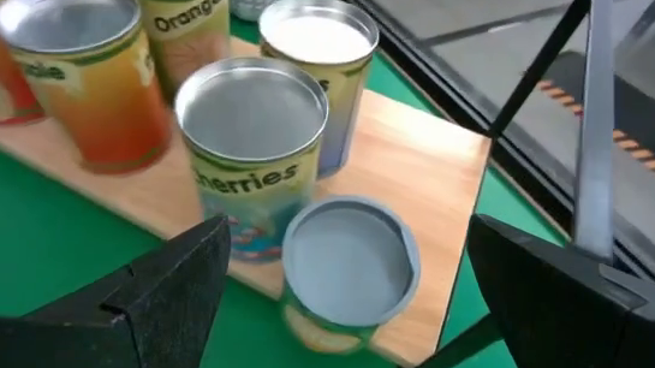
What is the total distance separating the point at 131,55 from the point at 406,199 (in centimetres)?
18.9

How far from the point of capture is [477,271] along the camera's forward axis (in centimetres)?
10.4

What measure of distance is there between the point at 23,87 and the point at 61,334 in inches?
11.10

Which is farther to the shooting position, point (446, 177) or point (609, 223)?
point (446, 177)

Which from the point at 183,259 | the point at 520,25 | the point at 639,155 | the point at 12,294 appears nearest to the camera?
the point at 183,259

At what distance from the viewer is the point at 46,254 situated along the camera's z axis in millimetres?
262

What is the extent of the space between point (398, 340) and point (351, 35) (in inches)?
6.61

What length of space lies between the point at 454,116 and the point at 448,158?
0.346 feet

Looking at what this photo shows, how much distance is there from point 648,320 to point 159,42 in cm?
27.1

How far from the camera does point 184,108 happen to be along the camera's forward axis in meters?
0.165

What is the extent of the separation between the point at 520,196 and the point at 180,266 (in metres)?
0.335

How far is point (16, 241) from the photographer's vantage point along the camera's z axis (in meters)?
0.265

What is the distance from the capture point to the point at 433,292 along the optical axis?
0.233m

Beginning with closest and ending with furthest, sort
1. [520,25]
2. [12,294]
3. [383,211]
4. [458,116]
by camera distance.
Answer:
[383,211], [12,294], [458,116], [520,25]

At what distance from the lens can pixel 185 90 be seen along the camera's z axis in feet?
0.548

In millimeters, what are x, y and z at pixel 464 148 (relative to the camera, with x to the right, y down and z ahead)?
(108, -28, 311)

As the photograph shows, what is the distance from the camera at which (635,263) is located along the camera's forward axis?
306 mm

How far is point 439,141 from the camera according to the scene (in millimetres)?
314

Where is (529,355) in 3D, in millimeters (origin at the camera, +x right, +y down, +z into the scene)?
(42, 36, 84)

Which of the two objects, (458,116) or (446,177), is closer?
(446,177)

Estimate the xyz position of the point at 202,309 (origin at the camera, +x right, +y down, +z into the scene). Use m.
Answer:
(-0.028, 0.028, 0.088)

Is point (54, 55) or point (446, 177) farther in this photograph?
point (446, 177)

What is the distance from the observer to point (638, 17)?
2.448 m
